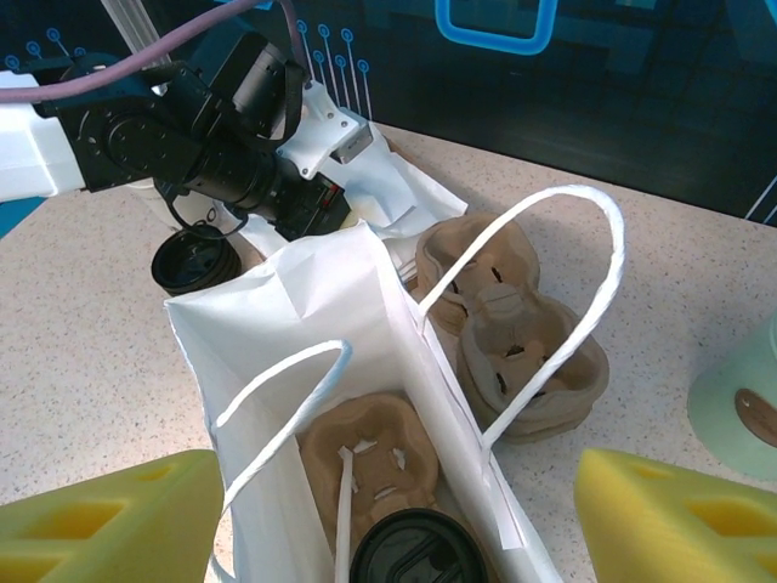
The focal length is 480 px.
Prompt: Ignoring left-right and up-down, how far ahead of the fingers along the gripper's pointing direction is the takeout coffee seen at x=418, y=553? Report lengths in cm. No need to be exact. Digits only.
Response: 13

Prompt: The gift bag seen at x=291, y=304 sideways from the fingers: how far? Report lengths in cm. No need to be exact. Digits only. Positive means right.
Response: -6

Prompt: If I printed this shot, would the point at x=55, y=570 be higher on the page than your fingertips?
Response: no

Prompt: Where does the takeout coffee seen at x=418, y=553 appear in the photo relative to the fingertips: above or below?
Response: below

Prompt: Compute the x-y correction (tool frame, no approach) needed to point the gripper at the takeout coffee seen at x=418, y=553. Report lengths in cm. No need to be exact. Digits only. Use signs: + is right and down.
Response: +2, +22

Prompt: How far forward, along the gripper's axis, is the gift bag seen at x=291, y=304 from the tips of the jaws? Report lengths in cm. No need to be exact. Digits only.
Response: 17

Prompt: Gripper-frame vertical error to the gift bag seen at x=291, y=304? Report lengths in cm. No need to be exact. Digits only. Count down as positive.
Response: +5

